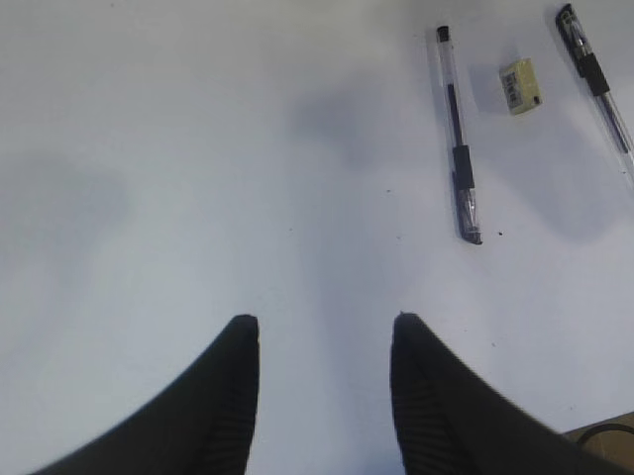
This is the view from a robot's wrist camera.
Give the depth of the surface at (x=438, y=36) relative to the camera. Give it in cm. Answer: About 33.8 centimetres.
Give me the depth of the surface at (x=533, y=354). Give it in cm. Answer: That's 34.0 centimetres.
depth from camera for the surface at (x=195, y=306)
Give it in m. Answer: I'd estimate 0.310 metres.
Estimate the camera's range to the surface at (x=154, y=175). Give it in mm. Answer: Roughly 310 millimetres from the viewpoint.
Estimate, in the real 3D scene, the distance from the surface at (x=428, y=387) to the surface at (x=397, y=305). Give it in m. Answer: Best guess: 0.244 metres.
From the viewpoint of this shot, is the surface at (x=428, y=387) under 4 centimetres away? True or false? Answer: False.
